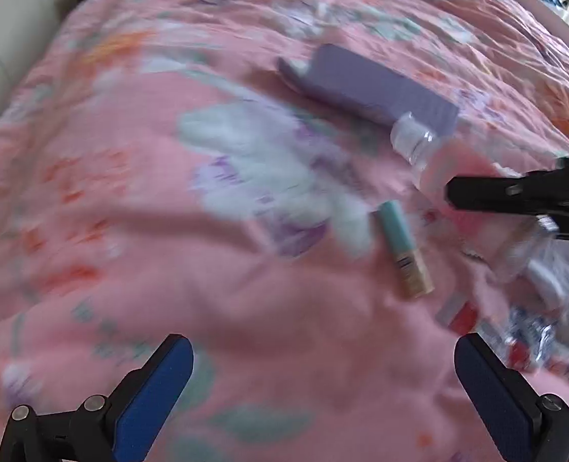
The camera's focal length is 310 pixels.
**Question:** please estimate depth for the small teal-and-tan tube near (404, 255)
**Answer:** 20.9 cm

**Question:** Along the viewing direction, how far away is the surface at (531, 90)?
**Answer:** 31.6 cm

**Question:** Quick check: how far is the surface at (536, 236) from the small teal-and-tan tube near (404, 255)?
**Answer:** 9.8 cm

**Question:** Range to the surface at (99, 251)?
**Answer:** 14.9 cm

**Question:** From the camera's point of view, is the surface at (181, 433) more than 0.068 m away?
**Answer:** yes

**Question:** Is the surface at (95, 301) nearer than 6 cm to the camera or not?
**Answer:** no

